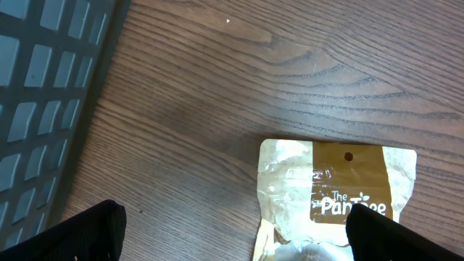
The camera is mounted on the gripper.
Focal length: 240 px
1. How far is the brown snack bag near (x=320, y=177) from where the picture was taken?
[a] 188 mm [b] 402 mm [c] 587 mm [d] 275 mm
a
2. how much to nudge the hand left or right for the brown snack bag
[a] 71 mm to the left [b] 71 mm to the right
b
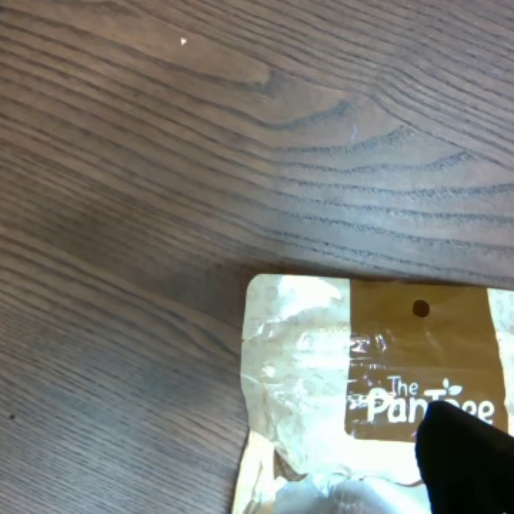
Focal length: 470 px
3. How far is the brown snack bag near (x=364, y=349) from where the picture was taken?
[a] 188 mm [b] 392 mm [c] 90 mm [d] 43 mm
a
4. how much to nudge the hand left or right for the brown snack bag
[a] 71 mm to the right [b] 71 mm to the left
a
